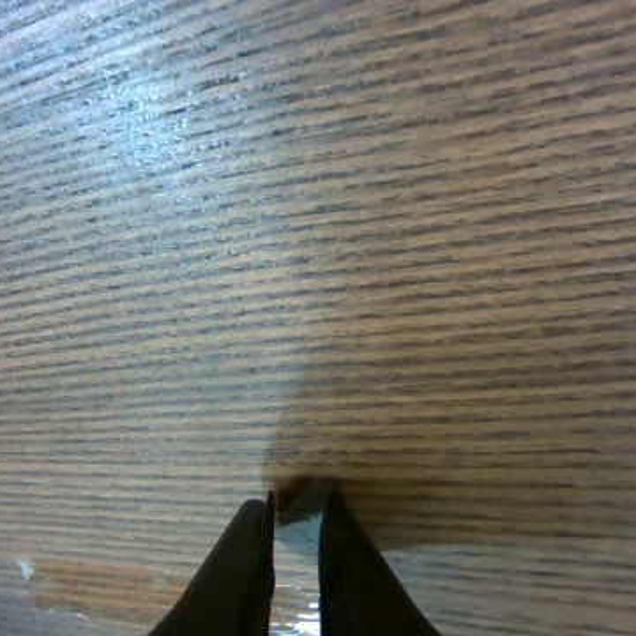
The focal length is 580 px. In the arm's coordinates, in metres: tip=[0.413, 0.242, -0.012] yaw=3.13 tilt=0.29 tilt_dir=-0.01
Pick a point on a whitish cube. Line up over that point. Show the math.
Whitish cube: pixel (295, 504)
Going straight down, the gripper lands at: (303, 510)
Gap right in the image ≈ -0.001 m
Gap up in the image ≈ 0.001 m
Image right, in the arm's axes = (cos(yaw), sin(yaw)) = (cos(3.13), sin(3.13)) = (-1.000, 0.012)
Image up, in the arm's axes = (-sin(yaw), cos(yaw)) = (-0.012, -1.000)
Move = gap right × image right + gap up × image up = -0.001 × (-1.000, 0.012) + 0.001 × (-0.012, -1.000) = (0.001, -0.001) m
Target = tip + move = (0.413, 0.242) + (0.001, -0.001) = (0.414, 0.241) m
Length of the move = √(0.001² + (-0.001)²) = 0.001 m
Lined up before moving (within 0.02 m)? 0.001 < 0.02, so yes
